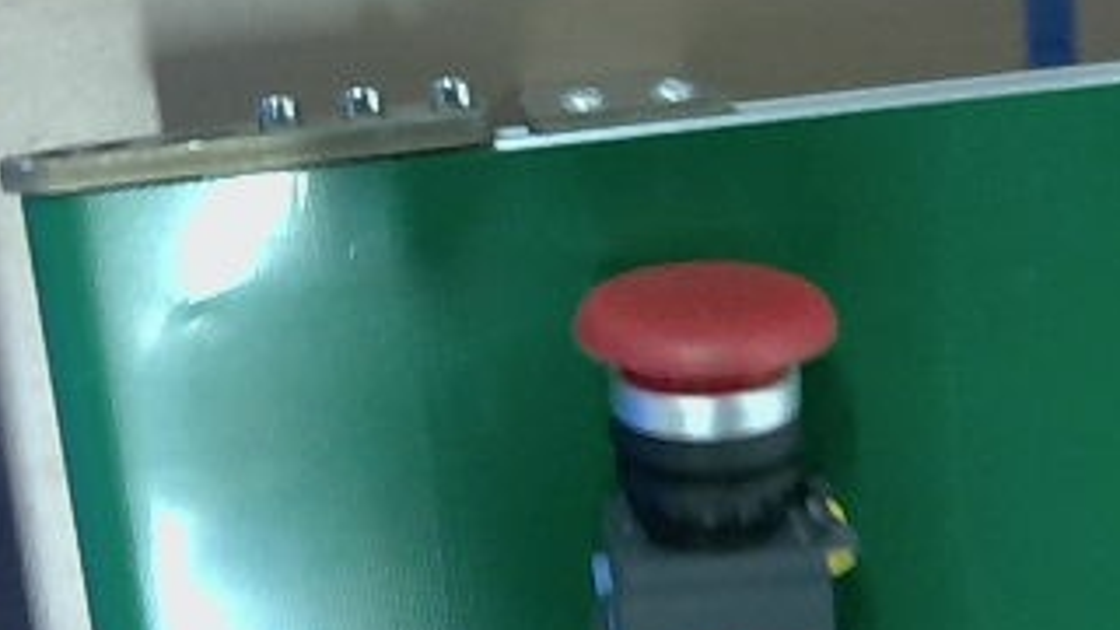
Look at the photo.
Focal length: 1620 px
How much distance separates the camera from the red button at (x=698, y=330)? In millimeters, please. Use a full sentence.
The camera sees the red button at (x=698, y=330) at a depth of 253 mm.

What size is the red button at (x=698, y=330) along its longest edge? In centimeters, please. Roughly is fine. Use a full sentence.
The maximum extent of the red button at (x=698, y=330) is roughly 4 cm.

